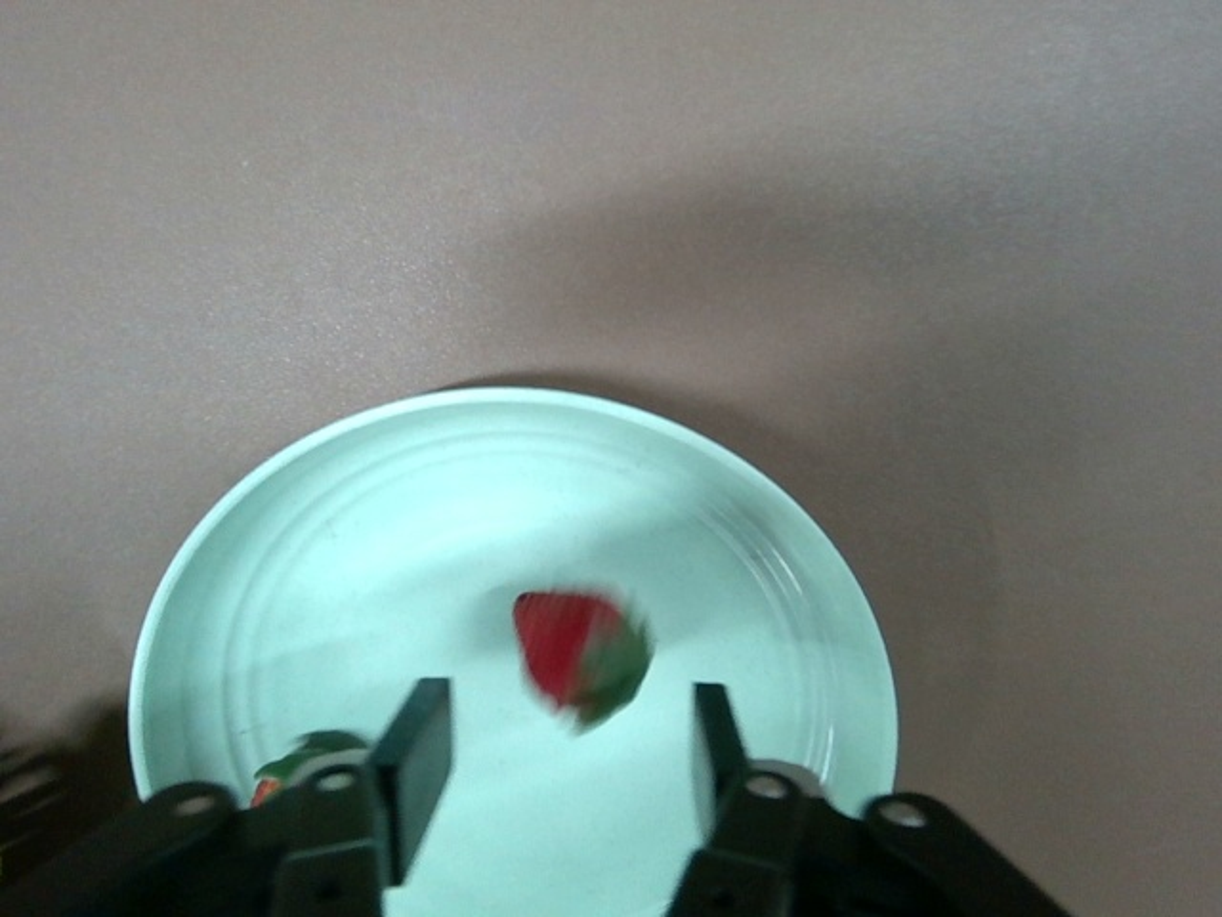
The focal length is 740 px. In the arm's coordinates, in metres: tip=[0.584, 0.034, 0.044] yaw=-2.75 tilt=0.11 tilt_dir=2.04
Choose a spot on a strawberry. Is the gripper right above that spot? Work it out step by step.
Strawberry: at (577, 656)
Where the gripper would land: (573, 717)
Error right in the image ≈ 0.002 m
Error up in the image ≈ 0.014 m
Image right, in the arm's axes = (cos(yaw), sin(yaw)) = (cos(-2.75), sin(-2.75)) = (-0.924, -0.382)
Image up, in the arm's axes = (-sin(yaw), cos(yaw)) = (0.382, -0.924)
Move = error right * image right + error up * image up = 0.002 * (-0.924, -0.382) + 0.014 * (0.382, -0.924) = (0.004, -0.014) m
Target = tip + move = (0.584, 0.034) + (0.004, -0.014) = (0.588, 0.020) m
Length of the move = sqrt(0.004^2 + (-0.014)^2) = 0.015 m
Lined up (within 0.02 m)? 0.015 < 0.02, so yes
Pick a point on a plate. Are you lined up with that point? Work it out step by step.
Plate: at (251, 575)
Where the gripper would land: (573, 717)
Error right in the image ≈ -0.085 m
Error up in the image ≈ 0.028 m
Image right, in the arm's axes = (cos(yaw), sin(yaw)) = (cos(-2.75), sin(-2.75)) = (-0.924, -0.382)
Image up, in the arm's axes = (-sin(yaw), cos(yaw)) = (0.382, -0.924)
Move = error right * image right + error up * image up = -0.085 * (-0.924, -0.382) + 0.028 * (0.382, -0.924) = (0.089, 0.007) m
Target = tip + move = (0.584, 0.034) + (0.089, 0.007) = (0.673, 0.041) m
Length of the move = sqrt(0.089^2 + 0.007^2) = 0.089 m
Lined up (within 0.02 m)? 0.089 >= 0.02, so no
